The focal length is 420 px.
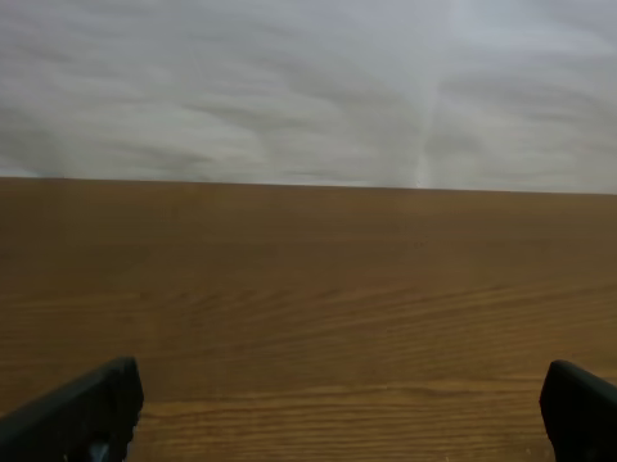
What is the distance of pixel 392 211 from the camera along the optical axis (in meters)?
0.60

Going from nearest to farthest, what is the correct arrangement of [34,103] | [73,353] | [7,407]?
[7,407] → [73,353] → [34,103]

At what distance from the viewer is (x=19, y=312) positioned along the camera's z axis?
373mm

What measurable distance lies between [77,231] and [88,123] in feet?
0.58

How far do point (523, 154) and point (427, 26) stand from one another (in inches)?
10.71

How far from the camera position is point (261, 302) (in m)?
0.40

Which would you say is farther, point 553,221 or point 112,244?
point 553,221

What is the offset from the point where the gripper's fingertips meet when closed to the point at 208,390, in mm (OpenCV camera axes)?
(-79, 82, 214)

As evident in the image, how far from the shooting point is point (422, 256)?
0.49 metres

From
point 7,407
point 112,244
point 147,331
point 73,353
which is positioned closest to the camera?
point 7,407

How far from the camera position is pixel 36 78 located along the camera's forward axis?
1.811 ft

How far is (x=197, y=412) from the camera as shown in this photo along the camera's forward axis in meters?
0.29

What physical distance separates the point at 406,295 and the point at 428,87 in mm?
336

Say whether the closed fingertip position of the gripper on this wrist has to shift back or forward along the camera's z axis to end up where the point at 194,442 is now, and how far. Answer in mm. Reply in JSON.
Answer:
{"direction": "forward", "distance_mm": 178}

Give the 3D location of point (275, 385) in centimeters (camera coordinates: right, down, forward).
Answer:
(-2.4, 11.8, 31.8)

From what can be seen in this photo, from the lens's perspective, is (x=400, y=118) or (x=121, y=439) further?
(x=400, y=118)

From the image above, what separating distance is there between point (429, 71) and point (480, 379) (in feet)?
1.43

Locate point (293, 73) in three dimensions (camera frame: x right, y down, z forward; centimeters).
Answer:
(-1.9, -21.6, 57.4)

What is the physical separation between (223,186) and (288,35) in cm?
23.3

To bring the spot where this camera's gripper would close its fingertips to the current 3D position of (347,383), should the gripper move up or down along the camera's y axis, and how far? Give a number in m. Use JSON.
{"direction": "down", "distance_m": 0.082}

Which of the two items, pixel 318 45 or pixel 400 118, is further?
pixel 400 118

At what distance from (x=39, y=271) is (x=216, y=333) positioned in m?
0.20

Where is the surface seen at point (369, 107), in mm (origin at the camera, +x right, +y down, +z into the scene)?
(90, -182, 606)

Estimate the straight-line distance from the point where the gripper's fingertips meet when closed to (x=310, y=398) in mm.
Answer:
230

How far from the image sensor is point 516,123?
0.64 m

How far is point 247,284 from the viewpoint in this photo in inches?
16.78

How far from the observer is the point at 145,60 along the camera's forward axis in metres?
0.55
